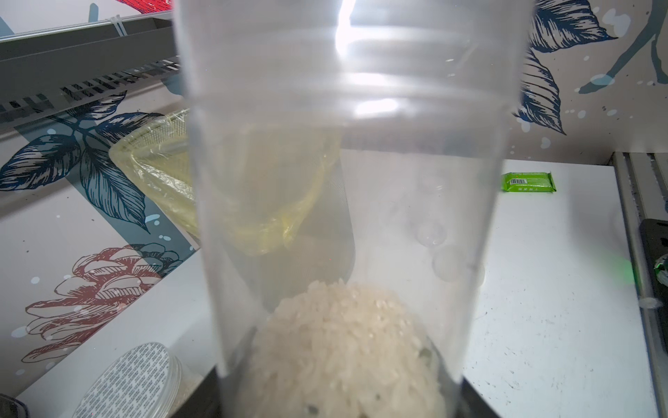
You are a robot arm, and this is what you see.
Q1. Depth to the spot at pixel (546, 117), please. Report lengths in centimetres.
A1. ~49.2 centimetres.

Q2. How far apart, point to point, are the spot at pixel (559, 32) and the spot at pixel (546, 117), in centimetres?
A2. ~14.7 centimetres.

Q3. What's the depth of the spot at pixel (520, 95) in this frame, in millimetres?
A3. ~493 millimetres.

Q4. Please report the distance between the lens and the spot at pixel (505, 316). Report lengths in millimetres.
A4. ~293 millimetres.

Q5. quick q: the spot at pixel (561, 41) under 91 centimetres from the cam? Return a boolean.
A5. True

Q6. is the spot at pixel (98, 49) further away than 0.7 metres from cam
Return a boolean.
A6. False

